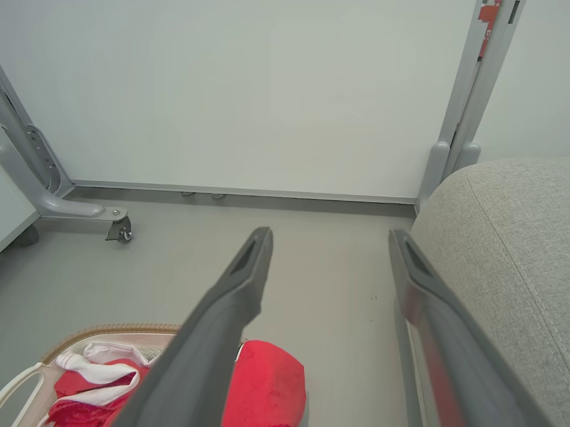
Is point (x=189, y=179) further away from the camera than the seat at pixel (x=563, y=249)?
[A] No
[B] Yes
[B]

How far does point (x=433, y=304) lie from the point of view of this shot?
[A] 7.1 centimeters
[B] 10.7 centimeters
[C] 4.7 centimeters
[A]

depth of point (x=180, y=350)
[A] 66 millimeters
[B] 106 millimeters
[A]

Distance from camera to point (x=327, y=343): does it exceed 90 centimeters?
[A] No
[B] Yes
[A]

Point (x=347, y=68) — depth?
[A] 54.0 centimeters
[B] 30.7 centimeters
[A]

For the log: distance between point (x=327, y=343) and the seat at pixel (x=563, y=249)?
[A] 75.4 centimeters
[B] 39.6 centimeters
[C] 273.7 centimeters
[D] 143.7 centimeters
[B]

